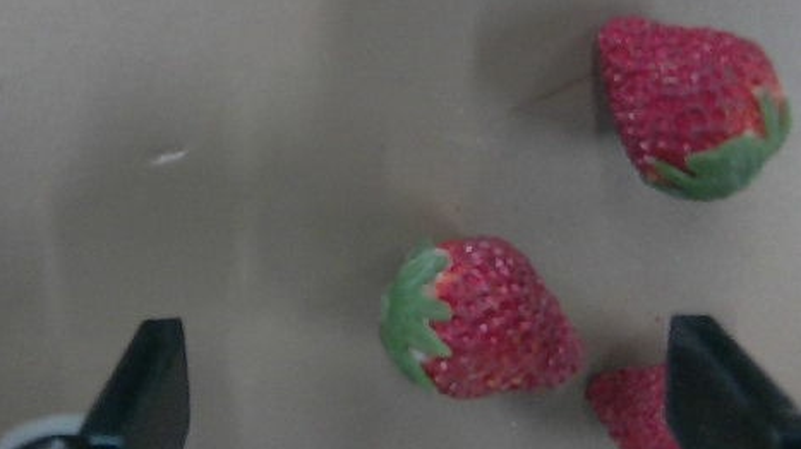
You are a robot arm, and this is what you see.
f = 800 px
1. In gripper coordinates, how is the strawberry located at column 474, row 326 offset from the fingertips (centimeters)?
right: 0.8 cm, up: 0.8 cm and back: 1.1 cm
